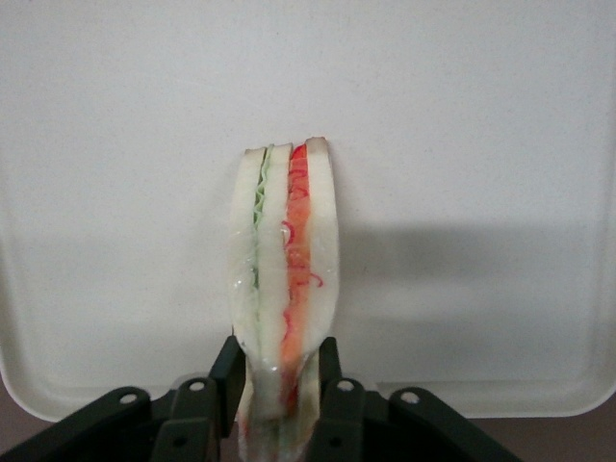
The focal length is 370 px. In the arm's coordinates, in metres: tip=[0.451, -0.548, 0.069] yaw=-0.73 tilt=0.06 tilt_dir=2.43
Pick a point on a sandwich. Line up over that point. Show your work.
Sandwich: at (284, 280)
Where the gripper would land: (282, 355)
Gap right in the picture: about 0.001 m
Gap up in the picture: about 0.035 m
Picture right, in the arm's axes = (cos(yaw), sin(yaw)) = (cos(-0.73), sin(-0.73)) = (0.745, -0.667)
Picture up, in the arm's axes = (-sin(yaw), cos(yaw)) = (0.667, 0.745)
Move = gap right * picture right + gap up * picture up = 0.001 * (0.745, -0.667) + 0.035 * (0.667, 0.745) = (0.024, 0.025) m
New position = tip + move = (0.451, -0.548) + (0.024, 0.025) = (0.475, -0.523) m
Length of the move = sqrt(0.024^2 + 0.025^2) = 0.035 m
Lined up before moving (within 0.02 m)? 0.035 >= 0.02, so no
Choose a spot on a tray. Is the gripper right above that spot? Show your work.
Tray: at (463, 144)
Where the gripper would land: (282, 355)
Gap right in the picture: about 0.094 m
Gap up in the picture: about 0.093 m
Picture right, in the arm's axes = (cos(yaw), sin(yaw)) = (cos(-0.73), sin(-0.73)) = (0.745, -0.667)
Picture up, in the arm's axes = (-sin(yaw), cos(yaw)) = (0.667, 0.745)
Move = gap right * picture right + gap up * picture up = 0.094 * (0.745, -0.667) + 0.093 * (0.667, 0.745) = (0.132, 0.007) m
New position = tip + move = (0.451, -0.548) + (0.132, 0.007) = (0.583, -0.541) m
Length of the move = sqrt(0.132^2 + 0.007^2) = 0.132 m
Lined up (within 0.02 m)? 0.132 >= 0.02, so no
